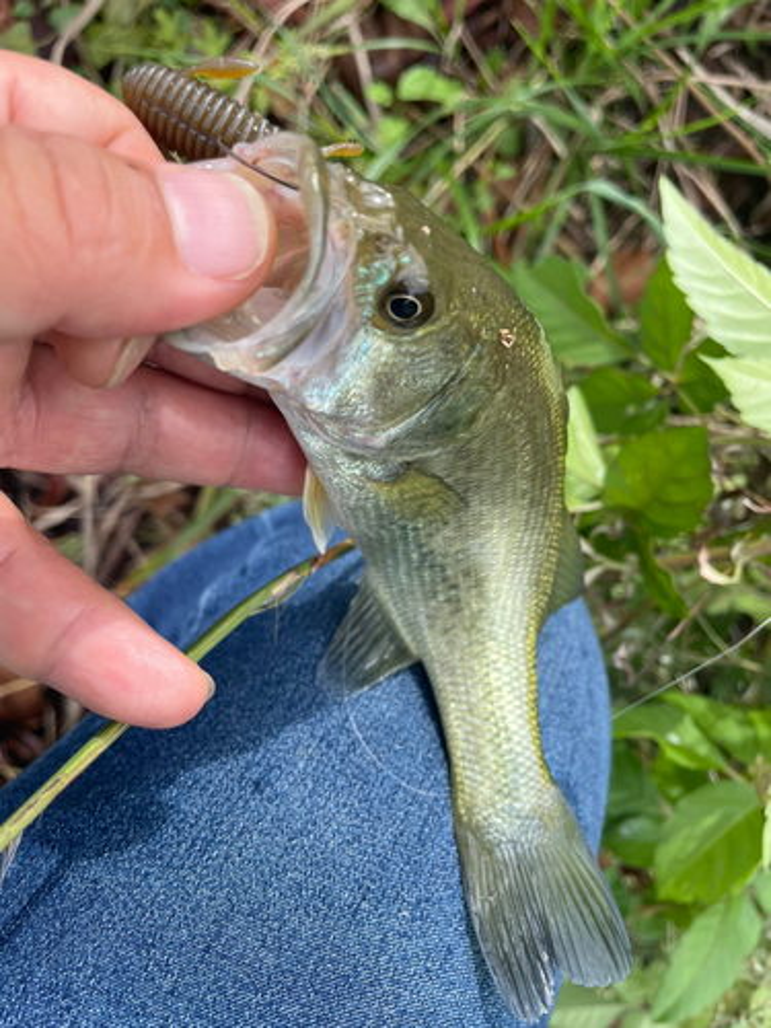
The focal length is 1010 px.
**Question:** Depth reading at the soft plastic worm lure seen at (x=202, y=112)?
A: 17.9 cm B: 27.4 cm
**Answer:** A: 17.9 cm

**Question:** What's the distance from my viewpoint to the green leaf seen at (x=708, y=959)?
A: 3.7 cm B: 12.5 cm C: 23.1 cm D: 6.8 cm
**Answer:** C: 23.1 cm

